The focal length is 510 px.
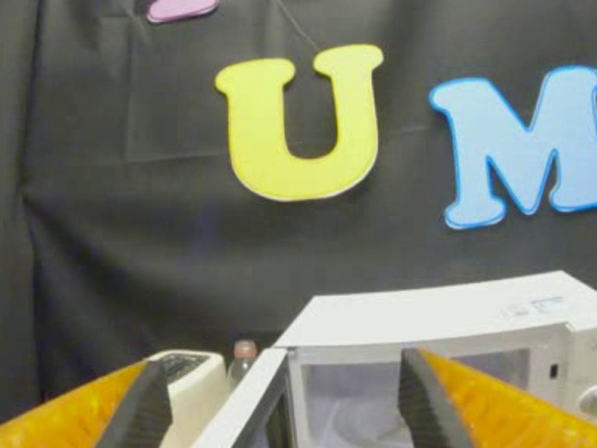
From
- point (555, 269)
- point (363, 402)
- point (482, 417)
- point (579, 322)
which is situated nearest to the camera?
point (482, 417)

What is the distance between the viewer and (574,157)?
2.861 ft

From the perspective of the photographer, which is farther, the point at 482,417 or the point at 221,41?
the point at 221,41

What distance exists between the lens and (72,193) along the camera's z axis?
41.00 inches

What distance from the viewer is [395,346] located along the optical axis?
56.1 cm

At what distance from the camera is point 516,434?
10.2 cm

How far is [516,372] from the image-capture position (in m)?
0.56

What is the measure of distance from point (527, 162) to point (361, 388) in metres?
0.59

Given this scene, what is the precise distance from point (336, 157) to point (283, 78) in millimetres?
221

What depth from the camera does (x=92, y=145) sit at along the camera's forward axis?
41.21 inches

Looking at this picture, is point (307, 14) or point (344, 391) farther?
point (307, 14)

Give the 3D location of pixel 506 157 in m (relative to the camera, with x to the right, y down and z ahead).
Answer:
(0.405, -0.132, 0.900)

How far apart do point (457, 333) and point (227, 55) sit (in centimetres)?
79.9

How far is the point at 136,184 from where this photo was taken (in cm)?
102.2

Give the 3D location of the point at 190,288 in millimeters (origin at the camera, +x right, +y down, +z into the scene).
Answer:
(-219, 155, 1002)

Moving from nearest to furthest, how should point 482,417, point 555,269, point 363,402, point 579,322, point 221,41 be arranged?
1. point 482,417
2. point 579,322
3. point 363,402
4. point 555,269
5. point 221,41

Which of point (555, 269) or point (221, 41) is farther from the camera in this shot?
point (221, 41)

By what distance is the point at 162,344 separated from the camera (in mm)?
1021

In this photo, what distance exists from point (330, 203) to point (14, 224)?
718 mm

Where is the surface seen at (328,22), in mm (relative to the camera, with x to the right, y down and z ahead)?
(68, -479, 969)

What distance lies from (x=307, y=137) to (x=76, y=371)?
2.665 ft

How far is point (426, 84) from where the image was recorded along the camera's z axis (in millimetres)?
928

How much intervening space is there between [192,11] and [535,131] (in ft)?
2.73
